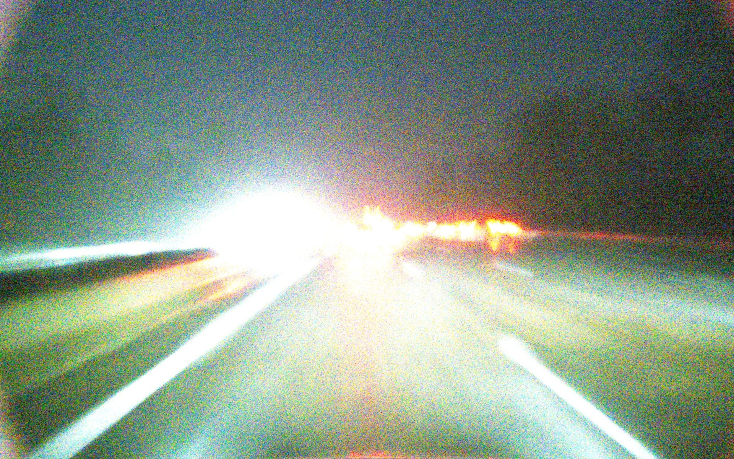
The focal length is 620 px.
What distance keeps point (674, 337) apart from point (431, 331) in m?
3.36

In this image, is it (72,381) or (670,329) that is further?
(670,329)

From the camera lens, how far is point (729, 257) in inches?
1184

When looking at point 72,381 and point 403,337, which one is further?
point 403,337

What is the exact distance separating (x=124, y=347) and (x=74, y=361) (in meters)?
1.23

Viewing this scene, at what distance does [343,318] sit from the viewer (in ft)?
33.7

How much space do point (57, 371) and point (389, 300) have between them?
7.34 metres

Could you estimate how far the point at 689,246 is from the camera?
114 feet

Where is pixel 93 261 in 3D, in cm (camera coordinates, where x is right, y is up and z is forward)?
(-465, -57, 1025)

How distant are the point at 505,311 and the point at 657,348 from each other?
11.6ft

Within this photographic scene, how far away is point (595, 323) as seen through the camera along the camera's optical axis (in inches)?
389

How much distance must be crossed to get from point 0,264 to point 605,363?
822 cm

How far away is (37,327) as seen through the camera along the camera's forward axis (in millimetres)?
6303

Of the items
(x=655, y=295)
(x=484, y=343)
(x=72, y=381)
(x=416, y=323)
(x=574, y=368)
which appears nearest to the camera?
(x=72, y=381)

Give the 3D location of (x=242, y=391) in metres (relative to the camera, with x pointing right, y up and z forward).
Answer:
(-1.21, -1.47, 5.75)

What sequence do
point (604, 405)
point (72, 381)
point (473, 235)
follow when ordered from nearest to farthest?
point (604, 405)
point (72, 381)
point (473, 235)

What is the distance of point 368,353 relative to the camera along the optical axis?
7.56 meters

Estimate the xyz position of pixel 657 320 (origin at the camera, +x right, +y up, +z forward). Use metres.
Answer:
(4.71, -1.50, 10.22)

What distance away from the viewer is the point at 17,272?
869 cm

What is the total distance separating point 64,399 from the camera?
5.45 metres

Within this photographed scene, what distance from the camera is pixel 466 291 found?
47.4 feet

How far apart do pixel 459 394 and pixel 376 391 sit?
80 cm

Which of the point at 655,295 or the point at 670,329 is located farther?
the point at 655,295
